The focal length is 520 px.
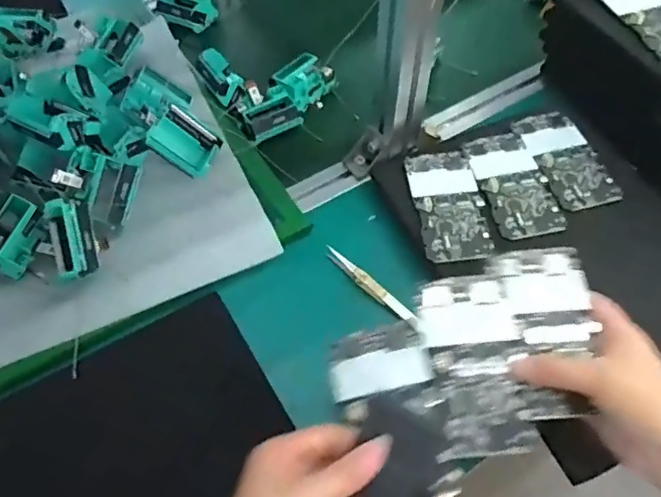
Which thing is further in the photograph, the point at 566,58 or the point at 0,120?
the point at 566,58

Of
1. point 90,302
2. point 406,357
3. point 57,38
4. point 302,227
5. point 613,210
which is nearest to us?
point 406,357

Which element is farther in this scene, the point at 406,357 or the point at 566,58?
the point at 566,58

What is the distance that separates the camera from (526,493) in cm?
102.3

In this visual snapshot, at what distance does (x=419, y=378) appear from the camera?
1.199 ft

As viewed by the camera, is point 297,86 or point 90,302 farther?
point 297,86

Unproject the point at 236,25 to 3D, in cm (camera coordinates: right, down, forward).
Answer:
(-14.3, -33.6, 79.9)

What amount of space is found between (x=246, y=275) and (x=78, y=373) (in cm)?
16.7

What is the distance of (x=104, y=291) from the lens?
47.1cm

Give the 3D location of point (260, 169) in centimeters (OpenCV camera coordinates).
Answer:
(-7.7, -8.6, 57.3)

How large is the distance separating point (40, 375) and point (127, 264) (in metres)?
0.118

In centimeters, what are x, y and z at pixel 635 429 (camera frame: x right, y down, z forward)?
(18.9, 11.2, 32.2)

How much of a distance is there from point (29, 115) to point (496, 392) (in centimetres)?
49.8

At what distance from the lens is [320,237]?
20.96 inches

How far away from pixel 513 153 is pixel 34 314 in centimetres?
49.1

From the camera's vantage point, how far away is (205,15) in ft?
2.364

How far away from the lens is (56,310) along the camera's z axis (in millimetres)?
460

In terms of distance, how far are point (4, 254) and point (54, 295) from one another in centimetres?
5.2

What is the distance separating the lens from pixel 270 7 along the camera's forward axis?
825 millimetres

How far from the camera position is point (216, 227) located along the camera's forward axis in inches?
20.10

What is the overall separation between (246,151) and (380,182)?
0.152 meters

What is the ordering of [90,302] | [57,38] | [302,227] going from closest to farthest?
[90,302]
[302,227]
[57,38]

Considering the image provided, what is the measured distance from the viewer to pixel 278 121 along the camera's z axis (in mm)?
599
